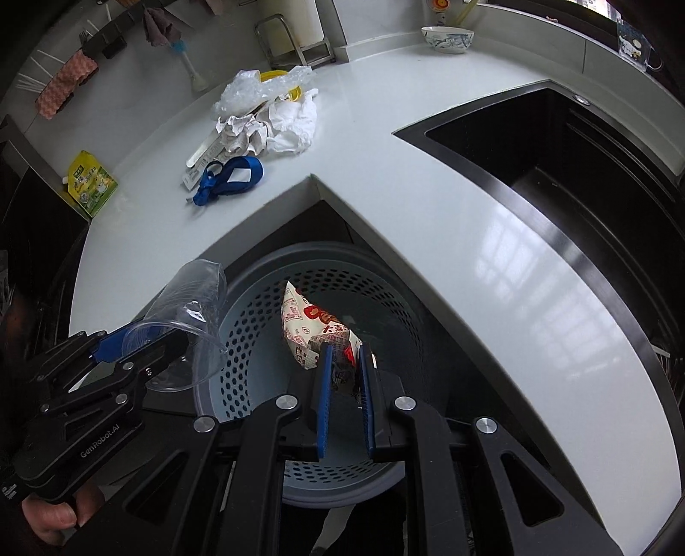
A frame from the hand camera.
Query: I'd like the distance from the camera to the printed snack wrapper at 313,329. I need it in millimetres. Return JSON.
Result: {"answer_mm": 121}
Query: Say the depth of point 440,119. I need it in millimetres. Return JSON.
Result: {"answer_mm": 232}
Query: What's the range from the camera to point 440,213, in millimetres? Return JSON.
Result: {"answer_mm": 177}
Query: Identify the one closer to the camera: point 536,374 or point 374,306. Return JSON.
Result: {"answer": "point 536,374"}
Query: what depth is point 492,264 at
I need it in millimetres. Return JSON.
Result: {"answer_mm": 151}
